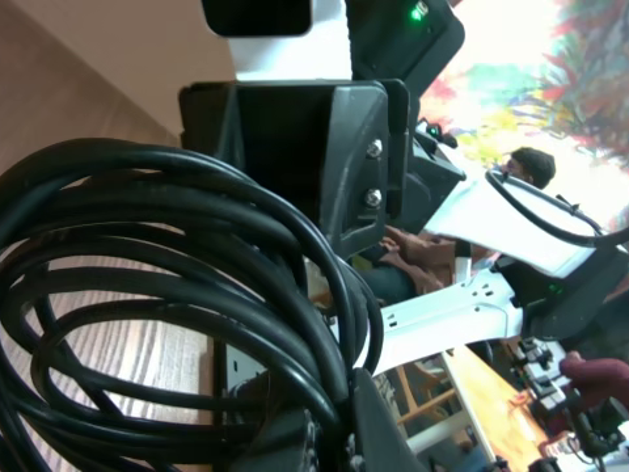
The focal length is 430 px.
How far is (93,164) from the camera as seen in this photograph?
2.81 inches

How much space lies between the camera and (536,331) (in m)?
0.422

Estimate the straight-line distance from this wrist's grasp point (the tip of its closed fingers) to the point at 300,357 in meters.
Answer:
0.025

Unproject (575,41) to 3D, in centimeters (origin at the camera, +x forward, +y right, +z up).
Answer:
(275.6, 176.1, 131.1)

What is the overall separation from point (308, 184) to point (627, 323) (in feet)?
14.563

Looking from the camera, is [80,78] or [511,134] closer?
[80,78]

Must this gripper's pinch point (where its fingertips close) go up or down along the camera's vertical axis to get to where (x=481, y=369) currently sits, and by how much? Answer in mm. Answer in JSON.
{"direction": "down", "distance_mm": 605}

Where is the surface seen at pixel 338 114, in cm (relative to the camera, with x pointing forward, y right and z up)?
(14.5, 0.8, 4.1)

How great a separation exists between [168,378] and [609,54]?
3.543 meters

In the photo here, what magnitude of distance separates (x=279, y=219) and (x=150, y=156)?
0.024 metres

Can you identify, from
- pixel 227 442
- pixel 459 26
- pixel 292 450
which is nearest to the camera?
pixel 292 450

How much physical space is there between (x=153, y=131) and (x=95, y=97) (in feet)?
0.371

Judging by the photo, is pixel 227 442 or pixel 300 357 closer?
pixel 300 357

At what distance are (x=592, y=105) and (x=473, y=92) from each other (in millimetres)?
1051

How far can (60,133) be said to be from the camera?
56.4 cm

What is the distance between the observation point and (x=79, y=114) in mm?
618

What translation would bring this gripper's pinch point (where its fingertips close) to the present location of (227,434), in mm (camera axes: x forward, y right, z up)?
(4, -24, -12)

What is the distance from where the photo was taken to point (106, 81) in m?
0.738

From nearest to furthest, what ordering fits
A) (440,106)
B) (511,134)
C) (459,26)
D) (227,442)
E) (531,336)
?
(227,442) → (459,26) → (531,336) → (440,106) → (511,134)

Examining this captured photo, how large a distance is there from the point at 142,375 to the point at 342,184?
0.400 m

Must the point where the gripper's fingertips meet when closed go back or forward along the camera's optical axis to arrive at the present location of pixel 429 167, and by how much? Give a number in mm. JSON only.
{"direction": "forward", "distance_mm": 187}

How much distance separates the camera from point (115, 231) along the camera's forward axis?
0.077 metres

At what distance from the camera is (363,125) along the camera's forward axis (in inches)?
5.70

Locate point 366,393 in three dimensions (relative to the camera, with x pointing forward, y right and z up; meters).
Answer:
(0.077, 0.009, -0.029)

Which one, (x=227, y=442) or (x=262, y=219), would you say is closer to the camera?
(x=262, y=219)

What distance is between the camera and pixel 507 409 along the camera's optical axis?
75.51 inches

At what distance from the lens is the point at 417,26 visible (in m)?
0.233
